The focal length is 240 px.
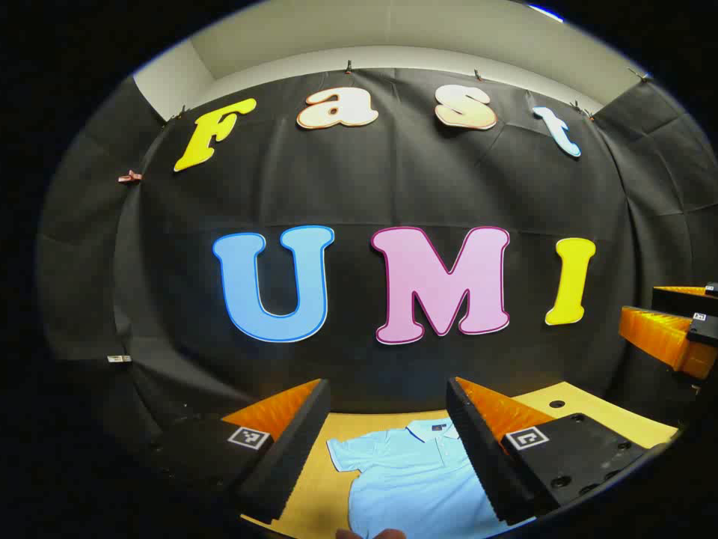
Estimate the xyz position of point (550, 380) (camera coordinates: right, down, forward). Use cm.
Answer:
(61.5, 42.2, 51.7)

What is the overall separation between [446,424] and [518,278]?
516 millimetres

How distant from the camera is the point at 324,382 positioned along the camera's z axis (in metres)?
0.137

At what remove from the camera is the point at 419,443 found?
452mm

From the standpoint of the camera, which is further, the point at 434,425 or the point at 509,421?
the point at 434,425

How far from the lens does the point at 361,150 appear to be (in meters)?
0.570

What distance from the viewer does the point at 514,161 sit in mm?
535

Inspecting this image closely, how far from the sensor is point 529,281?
525 millimetres

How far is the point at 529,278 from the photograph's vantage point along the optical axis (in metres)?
0.525

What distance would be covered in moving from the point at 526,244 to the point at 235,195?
80.5 cm

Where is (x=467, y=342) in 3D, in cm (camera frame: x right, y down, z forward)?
(27.6, 21.5, 54.4)

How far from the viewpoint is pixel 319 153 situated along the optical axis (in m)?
0.573

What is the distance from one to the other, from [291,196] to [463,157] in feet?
1.574

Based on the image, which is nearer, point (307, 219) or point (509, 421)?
point (509, 421)

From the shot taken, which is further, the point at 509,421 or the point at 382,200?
the point at 382,200

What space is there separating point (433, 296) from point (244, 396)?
684mm

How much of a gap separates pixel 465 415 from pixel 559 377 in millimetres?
810

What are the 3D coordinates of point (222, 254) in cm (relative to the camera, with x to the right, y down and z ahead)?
(-36.3, -4.7, 55.9)

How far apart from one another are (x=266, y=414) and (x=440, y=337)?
53.1cm

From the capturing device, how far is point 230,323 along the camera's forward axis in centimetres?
56.8

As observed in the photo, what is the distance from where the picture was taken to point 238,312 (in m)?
0.561
